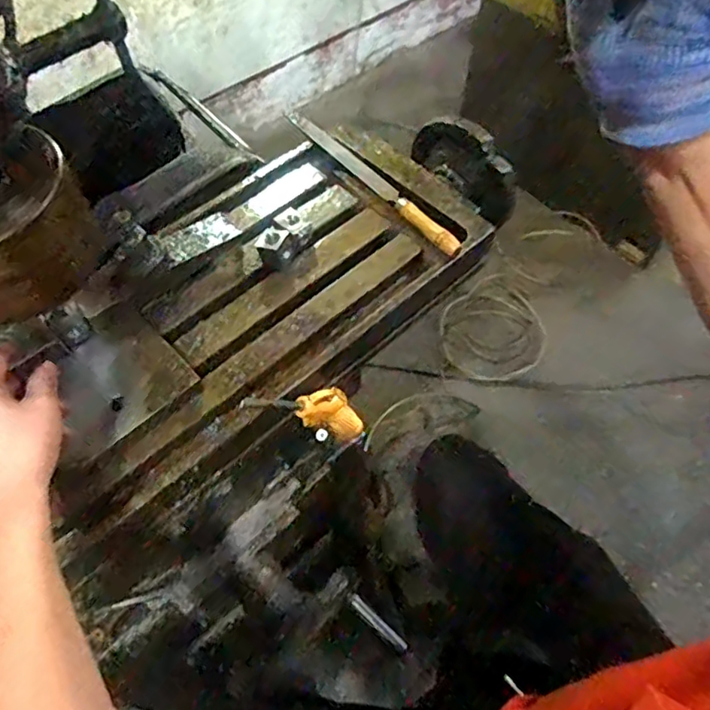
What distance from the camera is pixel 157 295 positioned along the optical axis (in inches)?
21.49

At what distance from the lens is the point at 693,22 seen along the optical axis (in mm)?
218

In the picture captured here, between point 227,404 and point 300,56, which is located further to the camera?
point 300,56

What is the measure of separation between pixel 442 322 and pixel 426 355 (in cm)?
9.3

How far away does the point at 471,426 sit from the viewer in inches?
56.65

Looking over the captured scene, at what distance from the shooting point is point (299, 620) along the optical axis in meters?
0.611

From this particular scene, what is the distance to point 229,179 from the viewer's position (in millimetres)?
647

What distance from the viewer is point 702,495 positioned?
1.355m

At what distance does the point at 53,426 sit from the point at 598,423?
132.3 cm

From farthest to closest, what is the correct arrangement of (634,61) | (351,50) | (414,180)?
(351,50)
(414,180)
(634,61)

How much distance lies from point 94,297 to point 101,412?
104 mm

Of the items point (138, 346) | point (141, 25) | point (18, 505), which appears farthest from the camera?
point (141, 25)

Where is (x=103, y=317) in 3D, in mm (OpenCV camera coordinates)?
(-225, -33, 512)

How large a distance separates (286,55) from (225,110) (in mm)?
281

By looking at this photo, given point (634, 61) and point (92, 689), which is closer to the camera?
point (634, 61)

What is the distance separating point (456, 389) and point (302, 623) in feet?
3.081

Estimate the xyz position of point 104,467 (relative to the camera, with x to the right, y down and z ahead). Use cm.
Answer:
(-20.4, 9.1, 46.8)

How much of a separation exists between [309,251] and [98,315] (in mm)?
209

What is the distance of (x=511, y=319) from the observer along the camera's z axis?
1.486 m

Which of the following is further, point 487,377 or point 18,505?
point 487,377

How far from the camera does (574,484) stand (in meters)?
1.398

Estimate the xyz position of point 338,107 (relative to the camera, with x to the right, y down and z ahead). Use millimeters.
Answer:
(-55, -783, 1842)

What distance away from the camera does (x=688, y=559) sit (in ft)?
4.260
